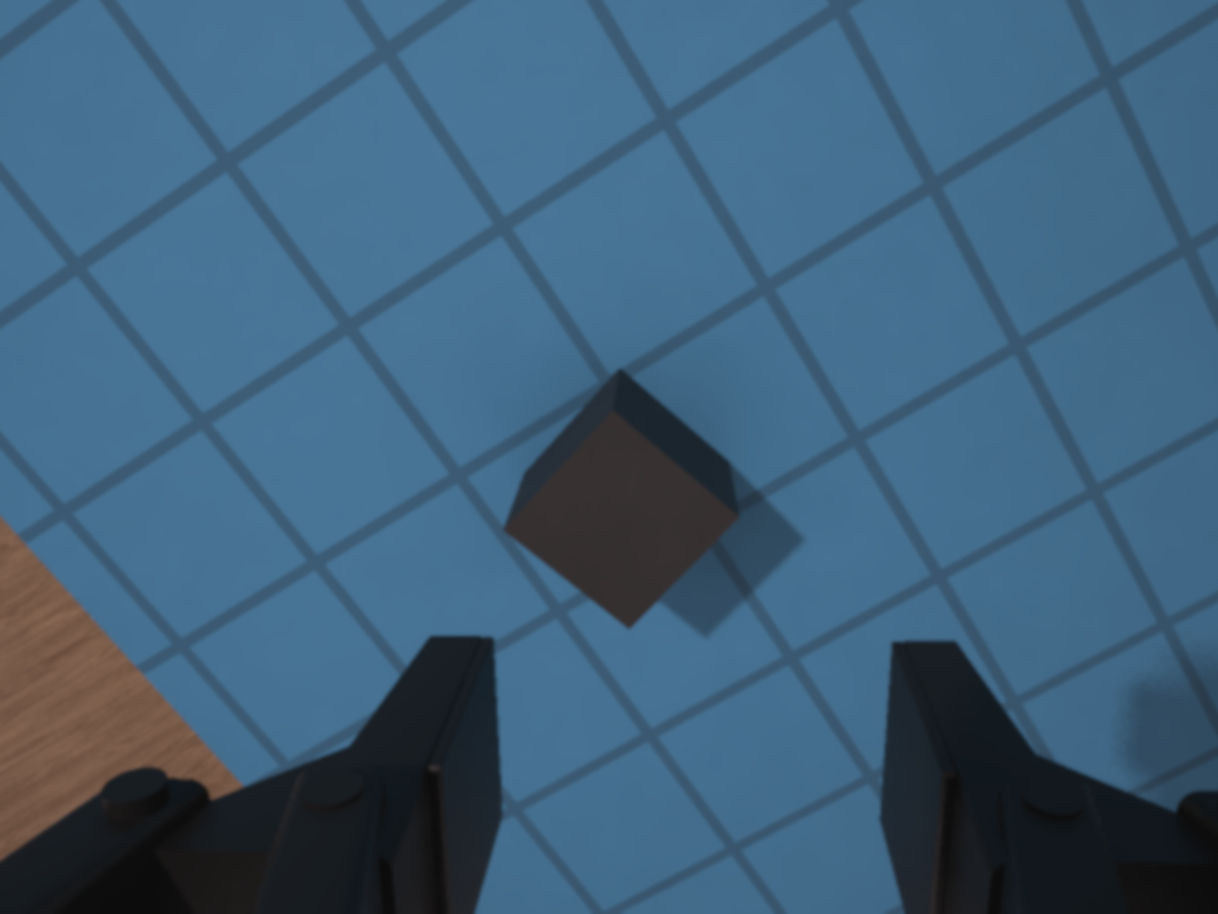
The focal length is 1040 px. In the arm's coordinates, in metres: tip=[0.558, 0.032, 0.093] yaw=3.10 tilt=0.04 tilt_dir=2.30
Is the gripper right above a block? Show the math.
Block: at (624, 500)
Where the gripper would land: (674, 352)
Gap right in the image ≈ -0.012 m
Gap up in the image ≈ -0.027 m
Image right, in the arm's axes = (cos(yaw), sin(yaw)) = (cos(3.10), sin(3.10)) = (-0.999, 0.042)
Image up, in the arm's axes = (-sin(yaw), cos(yaw)) = (-0.042, -0.999)
Move = gap right · image right + gap up · image up = -0.012 · (-0.999, 0.042) + (-0.027) · (-0.042, -0.999) = (0.013, 0.026) m
Goal = tip + move = (0.558, 0.032) + (0.013, 0.026) = (0.571, 0.058) m
Length of the move = √(0.013² + 0.026²) = 0.029 m
Lined up (within 0.02 m)? 0.029 ≥ 0.02, so no
